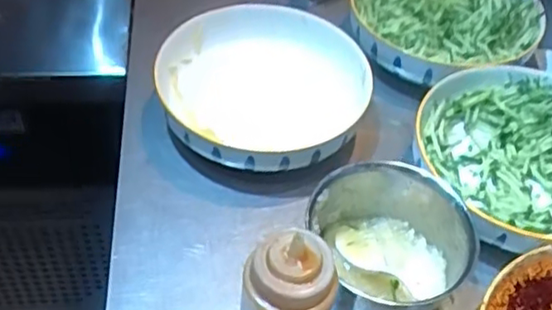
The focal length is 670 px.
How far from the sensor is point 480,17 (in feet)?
2.626

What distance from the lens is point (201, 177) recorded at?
27.42 inches

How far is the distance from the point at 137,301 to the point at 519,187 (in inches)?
15.93

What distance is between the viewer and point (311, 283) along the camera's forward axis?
0.442m

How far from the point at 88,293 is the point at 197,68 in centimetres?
54.0

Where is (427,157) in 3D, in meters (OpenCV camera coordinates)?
(0.156, 0.003, 0.695)

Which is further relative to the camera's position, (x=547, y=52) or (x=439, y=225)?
(x=547, y=52)

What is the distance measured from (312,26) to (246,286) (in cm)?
42.6

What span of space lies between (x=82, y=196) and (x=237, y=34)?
33.7 centimetres

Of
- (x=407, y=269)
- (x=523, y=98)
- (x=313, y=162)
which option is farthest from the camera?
(x=523, y=98)

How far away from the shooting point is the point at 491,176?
0.715 m

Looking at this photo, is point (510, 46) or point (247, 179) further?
point (510, 46)

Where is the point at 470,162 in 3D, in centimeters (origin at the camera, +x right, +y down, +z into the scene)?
(21.2, 0.9, 73.5)

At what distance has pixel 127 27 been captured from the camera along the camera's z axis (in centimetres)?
83.8

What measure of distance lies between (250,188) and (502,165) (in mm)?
270

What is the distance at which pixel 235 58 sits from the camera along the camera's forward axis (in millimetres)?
805

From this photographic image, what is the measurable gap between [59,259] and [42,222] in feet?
0.307

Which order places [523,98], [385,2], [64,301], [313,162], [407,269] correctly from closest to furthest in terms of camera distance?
[407,269], [313,162], [523,98], [385,2], [64,301]

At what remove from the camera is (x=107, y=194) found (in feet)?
3.066

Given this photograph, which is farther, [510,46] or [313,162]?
[510,46]

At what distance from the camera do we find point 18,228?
99.2 centimetres

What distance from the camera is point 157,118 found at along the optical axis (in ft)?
2.539

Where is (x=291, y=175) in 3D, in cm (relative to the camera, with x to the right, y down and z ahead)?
(1.6, 2.1, 68.2)
